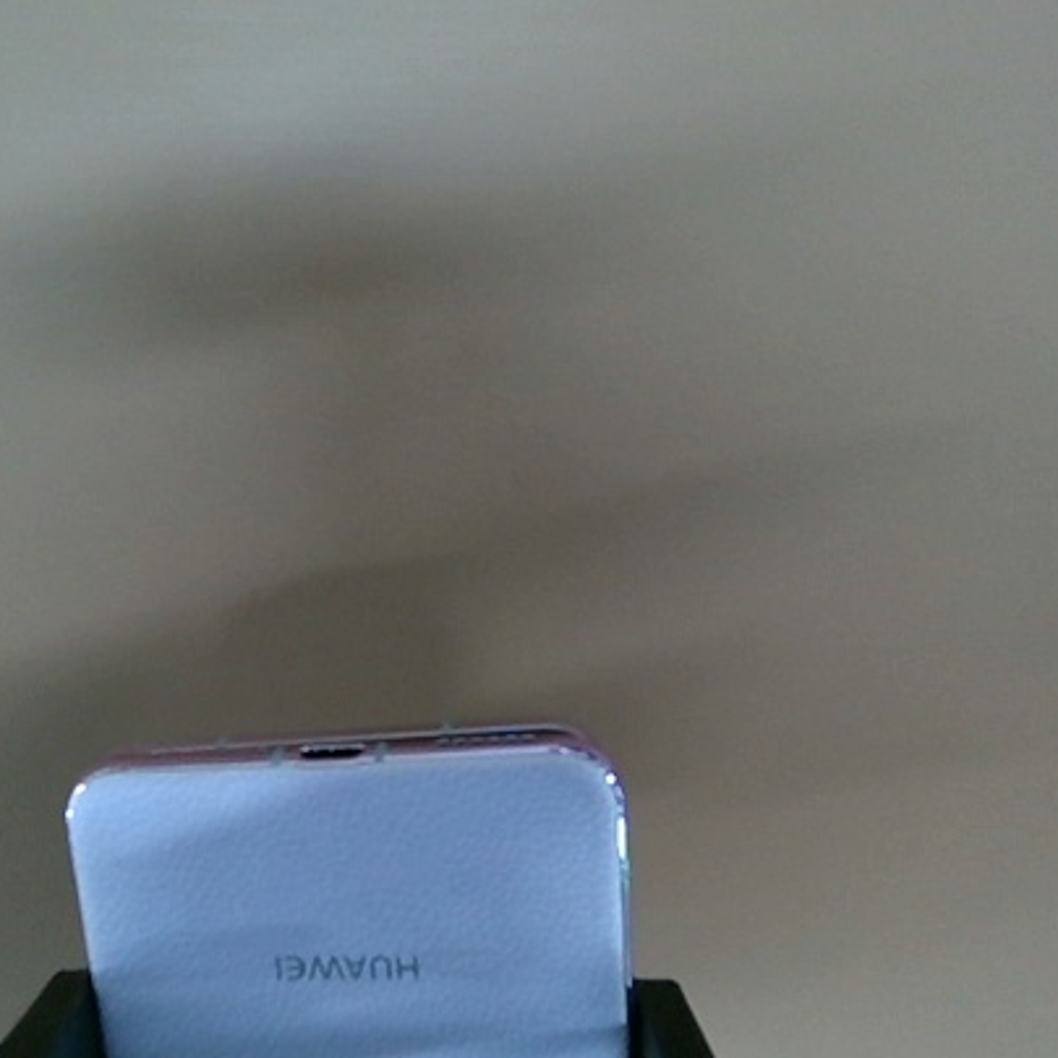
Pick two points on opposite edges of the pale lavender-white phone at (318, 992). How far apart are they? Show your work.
Physical size ≈ 7.0 cm
Opposite edges: (100, 999), (627, 983)
Apparent size = √((627 - 100)² + (999 - 983)²) = 527 px
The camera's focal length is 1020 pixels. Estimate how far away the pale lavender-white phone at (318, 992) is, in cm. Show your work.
Depth = focal length · physical size / apparent size = 1020 · 7.0 / 527 = 13.5 cm
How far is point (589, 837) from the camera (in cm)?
12.6
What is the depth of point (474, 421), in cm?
21.0
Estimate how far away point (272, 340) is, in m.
0.20
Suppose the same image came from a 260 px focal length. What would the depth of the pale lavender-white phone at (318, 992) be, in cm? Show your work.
Depth = focal length · physical size / apparent size = 260 · 7.0 / 527 = 3.5 cm
